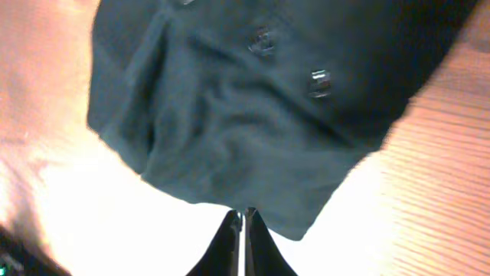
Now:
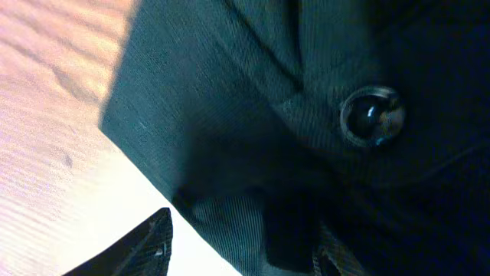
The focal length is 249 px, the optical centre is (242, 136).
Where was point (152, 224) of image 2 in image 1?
on the gripper
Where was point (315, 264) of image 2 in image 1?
on the gripper
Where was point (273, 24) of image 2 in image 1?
out of view
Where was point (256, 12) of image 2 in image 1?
out of view
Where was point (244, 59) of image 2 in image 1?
out of view
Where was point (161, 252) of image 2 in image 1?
on the gripper
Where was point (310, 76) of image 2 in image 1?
out of view
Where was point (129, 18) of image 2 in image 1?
out of view
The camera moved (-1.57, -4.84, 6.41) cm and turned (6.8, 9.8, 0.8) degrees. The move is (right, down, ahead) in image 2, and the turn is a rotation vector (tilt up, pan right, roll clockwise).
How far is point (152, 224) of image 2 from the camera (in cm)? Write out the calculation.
Same point in image 1: it moves with the camera, so can't triangulate
Depth: about 7.7 cm
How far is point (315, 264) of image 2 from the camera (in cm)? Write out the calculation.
Same point in image 1: it moves with the camera, so can't triangulate
Depth: about 9.1 cm
